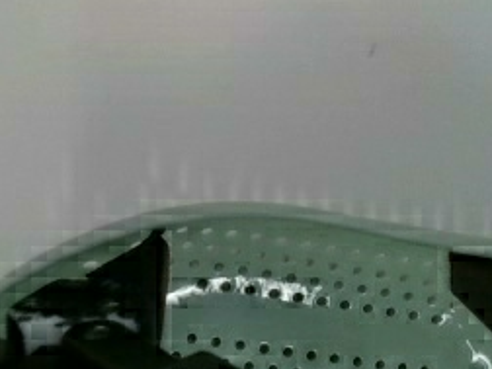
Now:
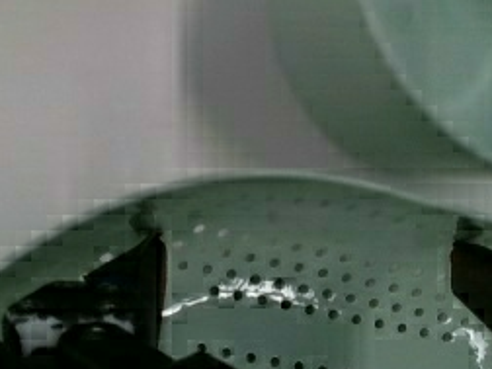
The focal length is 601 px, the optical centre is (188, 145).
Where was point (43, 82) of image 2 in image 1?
out of view
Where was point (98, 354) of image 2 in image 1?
on the gripper
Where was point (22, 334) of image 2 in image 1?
on the gripper
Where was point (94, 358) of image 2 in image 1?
on the gripper
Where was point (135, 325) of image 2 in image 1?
on the gripper
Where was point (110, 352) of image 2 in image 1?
on the gripper
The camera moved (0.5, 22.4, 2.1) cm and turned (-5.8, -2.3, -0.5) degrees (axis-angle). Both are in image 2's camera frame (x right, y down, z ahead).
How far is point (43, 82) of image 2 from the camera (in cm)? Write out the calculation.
In image 1: out of view, so can't triangulate
Depth ≈ 20.5 cm
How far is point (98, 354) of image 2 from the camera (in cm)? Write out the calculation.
In image 1: it moves with the camera, so can't triangulate
Depth ≈ 9.7 cm
